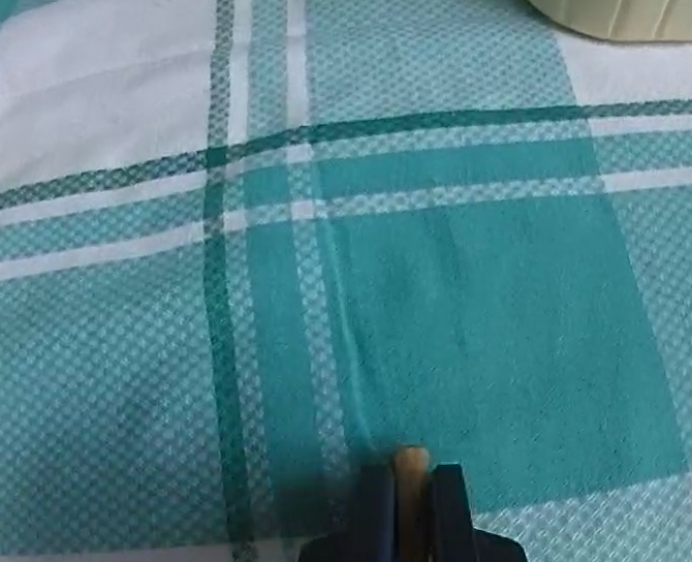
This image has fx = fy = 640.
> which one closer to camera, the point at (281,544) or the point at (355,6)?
the point at (281,544)
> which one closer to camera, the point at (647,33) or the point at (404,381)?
the point at (404,381)
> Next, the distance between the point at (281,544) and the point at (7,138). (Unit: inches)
about 5.5 inches
